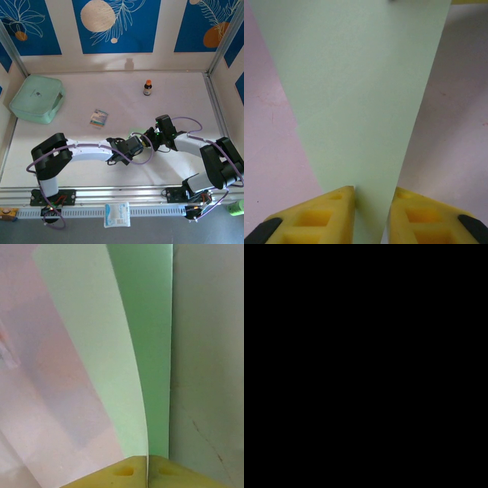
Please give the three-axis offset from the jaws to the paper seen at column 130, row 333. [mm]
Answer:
6mm left, then 33mm up, then 34mm forward
